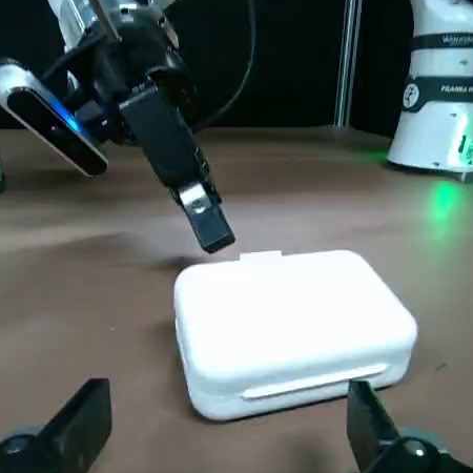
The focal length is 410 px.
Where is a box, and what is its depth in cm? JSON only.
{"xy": [278, 329], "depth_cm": 17.7}
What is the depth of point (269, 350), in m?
0.169
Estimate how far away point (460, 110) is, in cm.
62.1
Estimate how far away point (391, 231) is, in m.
0.414
